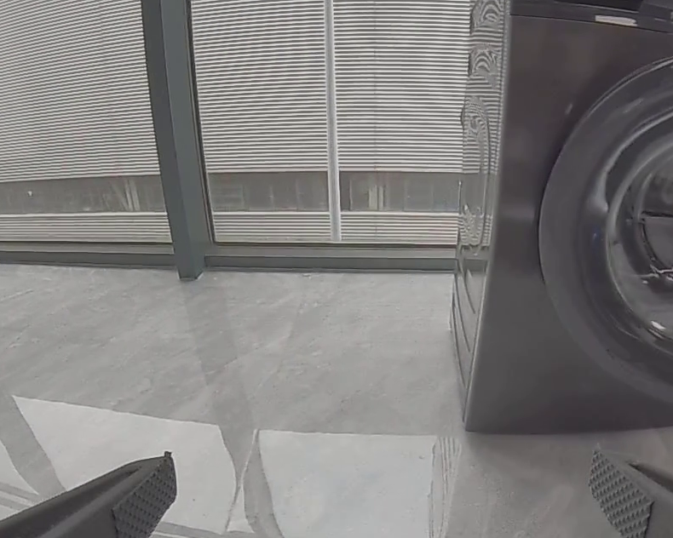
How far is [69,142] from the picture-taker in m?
1.40

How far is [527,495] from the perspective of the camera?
65.7cm

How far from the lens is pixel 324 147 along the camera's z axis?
1.32 metres

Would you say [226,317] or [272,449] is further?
[226,317]

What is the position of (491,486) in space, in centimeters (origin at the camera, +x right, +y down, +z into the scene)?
(25.6, 37.3, 68.2)

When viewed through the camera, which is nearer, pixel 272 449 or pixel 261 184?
pixel 272 449

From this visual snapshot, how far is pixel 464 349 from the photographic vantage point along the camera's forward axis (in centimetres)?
82.1

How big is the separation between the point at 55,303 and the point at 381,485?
114.9 cm

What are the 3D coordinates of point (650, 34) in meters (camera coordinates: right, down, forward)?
(0.388, -0.289, 0.422)

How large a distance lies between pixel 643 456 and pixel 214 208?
1.37 meters

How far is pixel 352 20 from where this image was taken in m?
1.13

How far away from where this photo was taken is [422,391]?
0.91 meters

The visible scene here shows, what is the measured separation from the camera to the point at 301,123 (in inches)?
50.84

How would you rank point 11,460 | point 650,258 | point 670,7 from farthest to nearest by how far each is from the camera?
1. point 11,460
2. point 650,258
3. point 670,7

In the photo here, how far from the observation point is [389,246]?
143.4 cm

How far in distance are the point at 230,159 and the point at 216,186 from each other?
0.10 m

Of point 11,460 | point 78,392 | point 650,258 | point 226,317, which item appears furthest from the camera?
point 226,317

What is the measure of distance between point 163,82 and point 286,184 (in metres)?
0.48

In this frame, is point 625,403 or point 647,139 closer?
point 647,139

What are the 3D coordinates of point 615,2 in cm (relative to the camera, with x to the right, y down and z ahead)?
(33.3, -32.0, 41.3)

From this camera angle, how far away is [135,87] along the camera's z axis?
1.28m

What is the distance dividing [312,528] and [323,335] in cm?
51.9

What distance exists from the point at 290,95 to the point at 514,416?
1045mm
